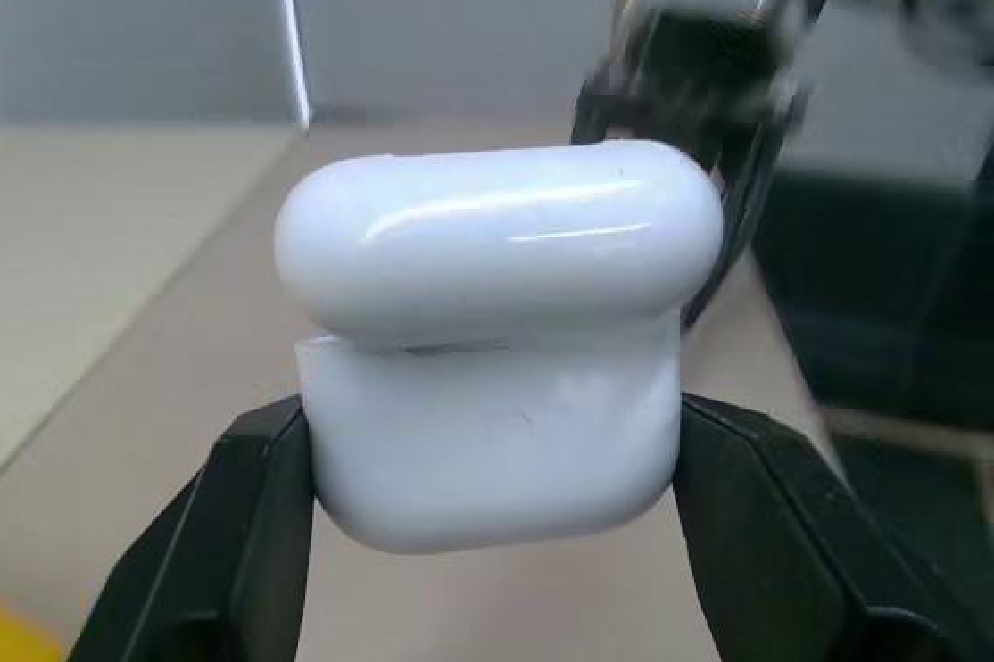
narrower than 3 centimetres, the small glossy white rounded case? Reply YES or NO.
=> NO
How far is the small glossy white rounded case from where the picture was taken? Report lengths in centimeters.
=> about 7.8 centimetres
